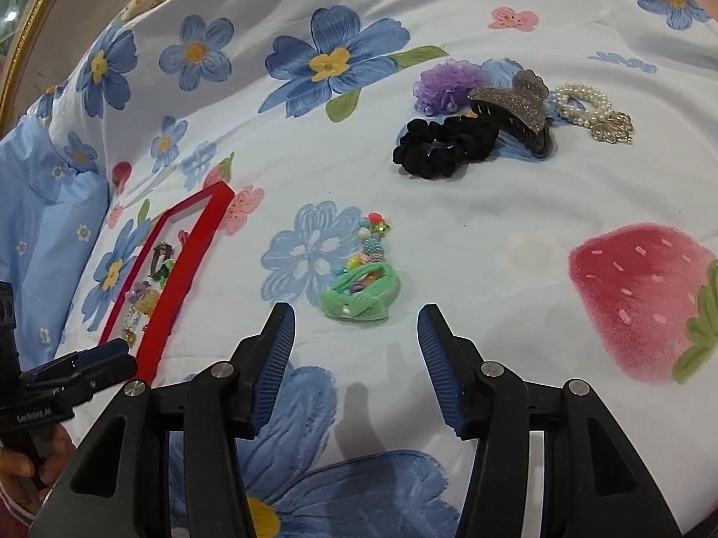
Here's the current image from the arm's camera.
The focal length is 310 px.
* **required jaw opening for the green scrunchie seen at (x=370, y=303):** 0.052 m
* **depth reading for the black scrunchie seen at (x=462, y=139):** 0.213 m
